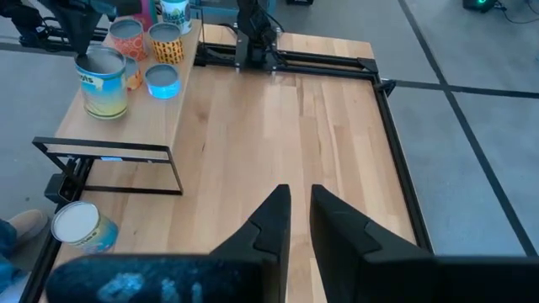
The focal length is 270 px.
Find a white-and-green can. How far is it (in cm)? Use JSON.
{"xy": [175, 13], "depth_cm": 58.7}
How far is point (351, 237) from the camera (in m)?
0.064
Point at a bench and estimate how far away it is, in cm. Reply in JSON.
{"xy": [286, 126], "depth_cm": 72.1}
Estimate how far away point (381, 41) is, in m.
2.454
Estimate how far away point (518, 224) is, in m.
1.653
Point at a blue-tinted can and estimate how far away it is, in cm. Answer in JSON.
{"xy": [162, 81], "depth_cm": 52.8}
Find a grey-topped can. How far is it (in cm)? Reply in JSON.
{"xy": [127, 38], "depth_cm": 52.2}
